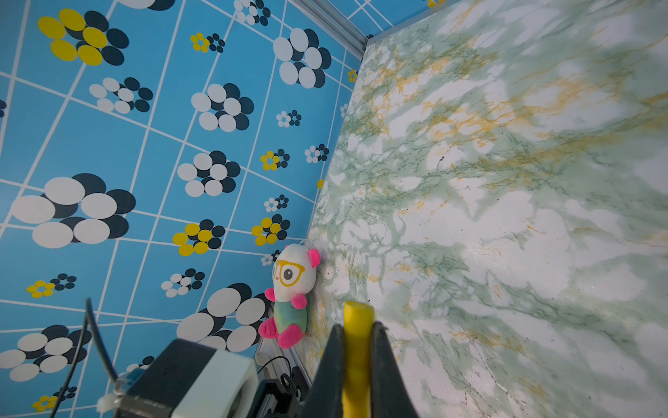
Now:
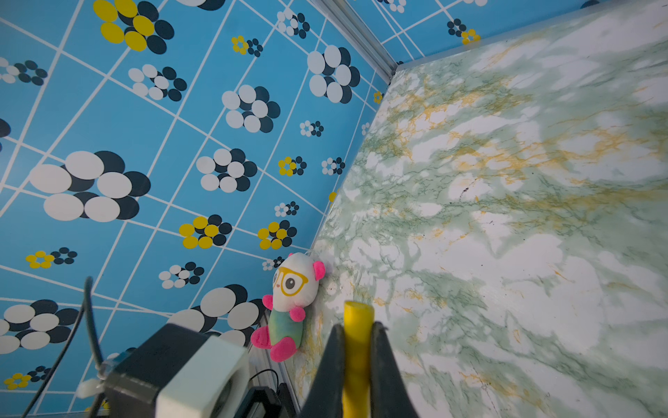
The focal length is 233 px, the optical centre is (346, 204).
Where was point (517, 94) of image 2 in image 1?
[483, 54]
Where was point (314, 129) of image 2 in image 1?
[292, 118]
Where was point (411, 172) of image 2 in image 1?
[390, 148]
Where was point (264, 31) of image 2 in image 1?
[223, 24]
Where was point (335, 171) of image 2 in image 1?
[320, 158]
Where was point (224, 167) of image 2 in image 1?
[207, 171]
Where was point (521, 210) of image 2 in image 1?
[493, 171]
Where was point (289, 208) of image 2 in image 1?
[279, 202]
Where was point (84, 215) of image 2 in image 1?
[74, 240]
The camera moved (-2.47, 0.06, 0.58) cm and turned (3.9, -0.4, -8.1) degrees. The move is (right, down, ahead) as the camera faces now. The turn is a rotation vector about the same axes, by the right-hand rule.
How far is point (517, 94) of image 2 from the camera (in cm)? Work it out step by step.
In image 1: (483, 54)
Lens distortion: small, but non-square pixels can throw off triangulation
Depth by eye ≈ 33.1 cm
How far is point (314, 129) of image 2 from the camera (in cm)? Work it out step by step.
In image 1: (292, 118)
Lens distortion: small
Corrected for the turn = (292, 118) rotated by (-3.9, 0.4, 8.1) degrees = (306, 129)
Parallax in x = 306 − 314 = -8 px, too small to triangulate
Depth by eye ≈ 58.8 cm
